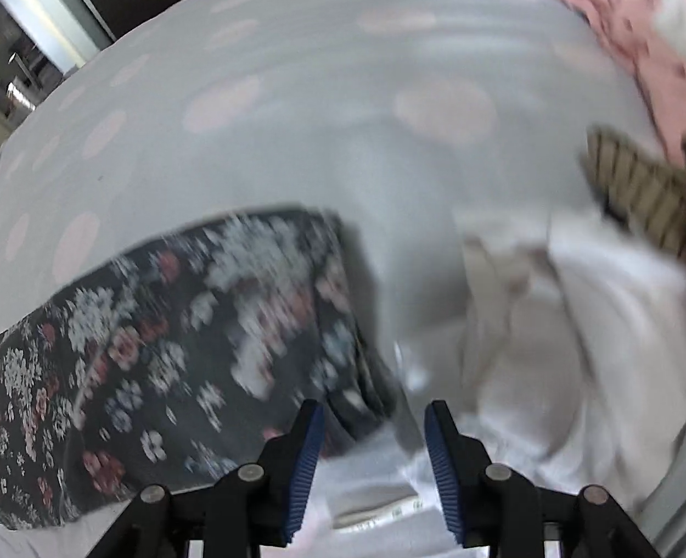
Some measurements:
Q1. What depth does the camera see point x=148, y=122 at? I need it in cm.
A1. 29.4

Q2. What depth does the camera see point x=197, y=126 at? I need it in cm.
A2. 26.7

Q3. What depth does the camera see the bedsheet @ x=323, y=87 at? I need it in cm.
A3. 25.0

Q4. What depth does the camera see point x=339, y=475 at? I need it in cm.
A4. 15.5

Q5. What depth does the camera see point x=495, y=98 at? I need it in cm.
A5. 21.7

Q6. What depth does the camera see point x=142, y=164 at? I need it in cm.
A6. 26.9

